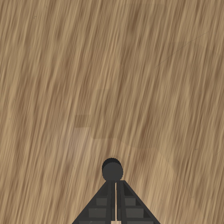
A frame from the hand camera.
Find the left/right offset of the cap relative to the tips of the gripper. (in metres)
Left by 0.004 m
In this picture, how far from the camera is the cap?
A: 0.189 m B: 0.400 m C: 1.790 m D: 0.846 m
A
